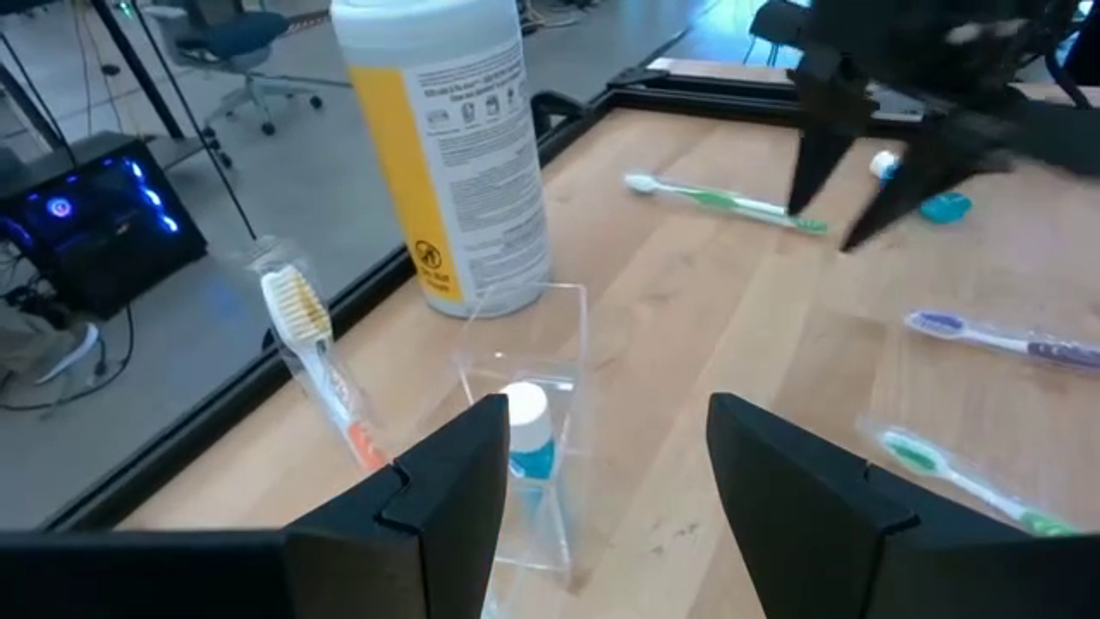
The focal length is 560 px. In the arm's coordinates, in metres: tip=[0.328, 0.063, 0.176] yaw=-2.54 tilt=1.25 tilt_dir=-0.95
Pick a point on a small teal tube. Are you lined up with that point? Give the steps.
Small teal tube: pixel (528, 437)
Going straight down, the gripper lands: below the picture
Offset right in the picture ≈ -0.029 m
Offset up in the picture ≈ 0.072 m
Picture right, in the arm's axes = (cos(yaw), sin(yaw)) = (cos(-2.54), sin(-2.54)) = (-0.824, -0.566)
Picture up, in the arm's axes = (-sin(yaw), cos(yaw)) = (0.566, -0.824)
Move = offset right · picture right + offset up · picture up = -0.029 · (-0.824, -0.566) + 0.072 · (0.566, -0.824) = (0.065, -0.043) m
Goal = tip + move = (0.328, 0.063) + (0.065, -0.043) = (0.393, 0.020) m
Distance to move = √(0.065² + (-0.043)²) = 0.078 m
Lined up (within 0.02 m)? 0.078 ≥ 0.02, so no
